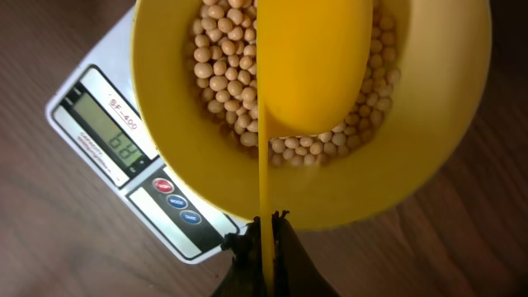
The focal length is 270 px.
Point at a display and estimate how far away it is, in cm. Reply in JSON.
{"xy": [91, 111], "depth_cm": 17.0}
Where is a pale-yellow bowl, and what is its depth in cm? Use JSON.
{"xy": [336, 194], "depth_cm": 11.8}
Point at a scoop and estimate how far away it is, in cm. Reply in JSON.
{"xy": [314, 33], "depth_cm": 9.1}
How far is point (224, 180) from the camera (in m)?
0.119
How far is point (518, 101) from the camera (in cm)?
16.3
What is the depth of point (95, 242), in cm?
22.3
